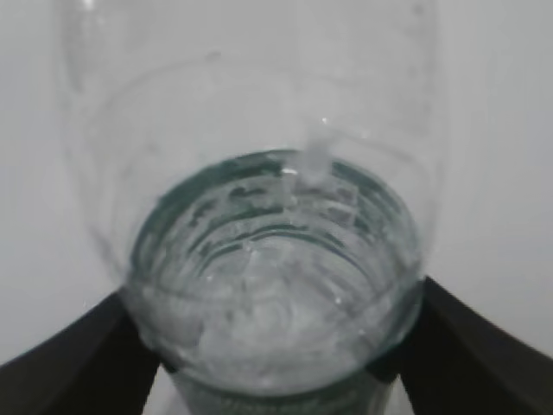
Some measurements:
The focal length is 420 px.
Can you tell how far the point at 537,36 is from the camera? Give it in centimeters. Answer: about 30.2 cm
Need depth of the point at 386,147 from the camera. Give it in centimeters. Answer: about 23.0 cm
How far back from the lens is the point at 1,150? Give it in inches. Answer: about 9.8 in
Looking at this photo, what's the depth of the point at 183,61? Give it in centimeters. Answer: about 31.5 cm
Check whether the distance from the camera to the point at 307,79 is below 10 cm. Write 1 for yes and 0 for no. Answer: 0
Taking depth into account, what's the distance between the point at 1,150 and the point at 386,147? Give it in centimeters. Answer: about 22.1 cm
